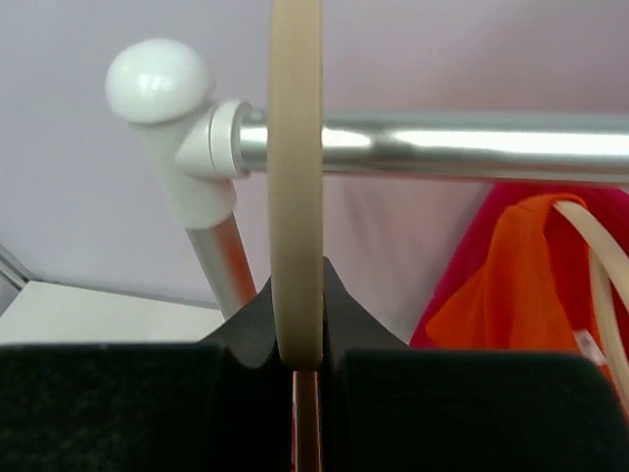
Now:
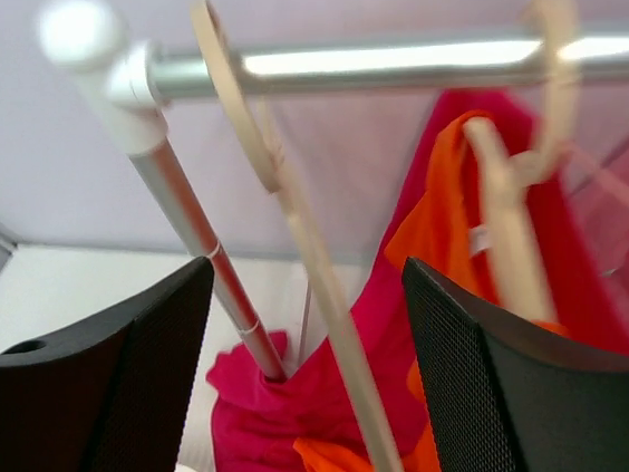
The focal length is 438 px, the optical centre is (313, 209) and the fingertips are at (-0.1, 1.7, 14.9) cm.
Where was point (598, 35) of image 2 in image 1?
out of view
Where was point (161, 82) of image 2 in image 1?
[246, 152]
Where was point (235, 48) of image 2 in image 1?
[329, 118]
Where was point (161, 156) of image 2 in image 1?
[222, 229]
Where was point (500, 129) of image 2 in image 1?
[605, 226]
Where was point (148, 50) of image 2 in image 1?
[237, 115]
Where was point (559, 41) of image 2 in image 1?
out of view
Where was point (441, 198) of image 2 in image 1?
[508, 282]
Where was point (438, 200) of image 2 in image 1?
[504, 283]
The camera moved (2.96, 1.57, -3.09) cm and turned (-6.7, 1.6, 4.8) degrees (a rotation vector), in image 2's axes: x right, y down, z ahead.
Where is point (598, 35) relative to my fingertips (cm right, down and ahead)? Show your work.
Same point in image 1: out of view, so can't triangulate
Estimated depth ≈ 13.4 cm
Right of the camera ≈ 8.9 cm
Down from the camera ≈ -5.4 cm
From the fingertips = (right, down, depth) − fingertips = (8.9, -5.4, 13.4) − (-0.1, 1.7, 14.9) = (9.0, -7.1, -1.5) cm
Would the fingertips close on that exact spot? no
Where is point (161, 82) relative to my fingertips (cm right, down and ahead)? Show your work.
Same point in image 1: (246, 152)
Lens distortion: small
Corrected for the turn = (246, 152) rotated by (6.7, -1.6, -4.8) degrees = (225, 105)
Parallax in x = 225 − 161 = 64 px
Pixels from centre = 225 − 313 = -88 px
Depth = (focal length × move right − pixels from centre × move ahead) / parallax = (438 × 2.96 − (-88) × (-3.09)) / 64 = (1296.48 − 271.92) / 64 = 1024.56 / 64 = 16.0 cm
Right of the camera = (x − centre x) × depth / focal length = (161 − 313) × 16.0 / 438 = -5.6 cm
Down from the camera = (y − centre y) × depth / focal length = (82 − 209) × 16.0 / 438 = -4.6 cm
From the fingertips = (right, down, depth) − fingertips = (-5.6, -4.6, 16.0) − (-0.1, 1.7, 14.9) = (-5.5, -6.3, 1.1) cm
Would the fingertips close on that exact spot? no
